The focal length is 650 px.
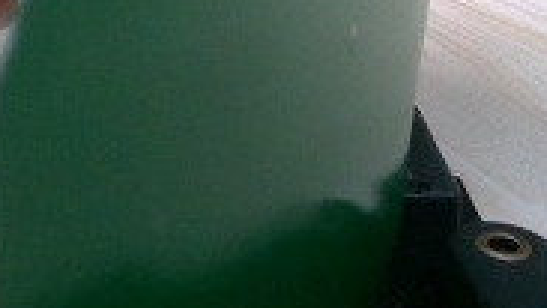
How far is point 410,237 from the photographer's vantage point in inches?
3.21

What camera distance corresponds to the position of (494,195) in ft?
0.652

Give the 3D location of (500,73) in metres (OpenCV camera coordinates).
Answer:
(0.083, -0.030, 0.234)

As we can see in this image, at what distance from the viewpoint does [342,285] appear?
7.4cm

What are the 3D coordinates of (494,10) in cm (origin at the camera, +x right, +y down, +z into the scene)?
(9.1, -5.9, 26.0)

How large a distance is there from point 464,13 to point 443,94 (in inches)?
1.97

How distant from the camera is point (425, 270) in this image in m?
0.082

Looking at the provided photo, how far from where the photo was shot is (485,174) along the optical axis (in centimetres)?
20.5

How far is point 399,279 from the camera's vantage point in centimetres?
8.3

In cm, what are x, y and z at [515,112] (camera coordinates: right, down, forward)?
(8.2, -1.4, 21.7)

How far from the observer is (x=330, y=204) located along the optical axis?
0.222 feet

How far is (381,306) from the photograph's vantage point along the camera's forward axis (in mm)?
84

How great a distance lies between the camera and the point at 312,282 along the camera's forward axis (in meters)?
0.068
